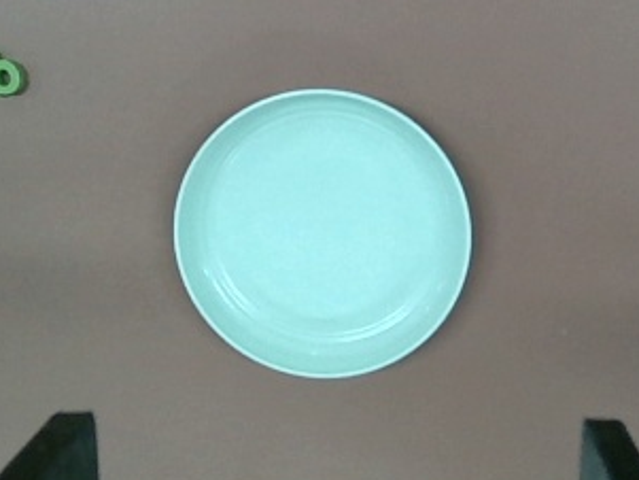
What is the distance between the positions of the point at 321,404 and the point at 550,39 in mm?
306

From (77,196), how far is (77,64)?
9.3cm

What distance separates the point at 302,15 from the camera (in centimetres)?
53.8

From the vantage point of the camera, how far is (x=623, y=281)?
55.7 cm

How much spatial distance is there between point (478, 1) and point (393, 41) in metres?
0.062

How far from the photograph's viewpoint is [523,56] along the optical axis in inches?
20.65

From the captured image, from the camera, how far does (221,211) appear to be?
1.894 feet

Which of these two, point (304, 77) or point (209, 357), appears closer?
point (304, 77)

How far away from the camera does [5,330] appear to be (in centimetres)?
63.5

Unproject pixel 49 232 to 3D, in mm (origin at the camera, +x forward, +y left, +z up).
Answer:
(609, 190, 7)

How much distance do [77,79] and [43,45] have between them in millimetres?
32

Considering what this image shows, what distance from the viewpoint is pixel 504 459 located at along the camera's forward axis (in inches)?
23.89

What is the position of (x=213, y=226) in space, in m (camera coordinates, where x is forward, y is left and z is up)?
(0.580, 0.072, 0.011)

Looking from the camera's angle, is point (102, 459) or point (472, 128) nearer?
point (472, 128)

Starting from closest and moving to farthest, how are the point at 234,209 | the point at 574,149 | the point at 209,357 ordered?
the point at 574,149
the point at 234,209
the point at 209,357

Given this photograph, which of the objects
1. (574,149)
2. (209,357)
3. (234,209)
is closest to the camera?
(574,149)

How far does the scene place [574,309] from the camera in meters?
0.567

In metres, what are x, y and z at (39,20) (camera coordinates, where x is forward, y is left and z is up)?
(0.566, 0.191, 0.151)

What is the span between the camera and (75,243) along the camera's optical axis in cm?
60.8

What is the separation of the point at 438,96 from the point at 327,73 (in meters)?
0.076

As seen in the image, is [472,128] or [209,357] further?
[209,357]

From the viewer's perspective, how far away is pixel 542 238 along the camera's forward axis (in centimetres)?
55.7

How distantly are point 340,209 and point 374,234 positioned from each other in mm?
29
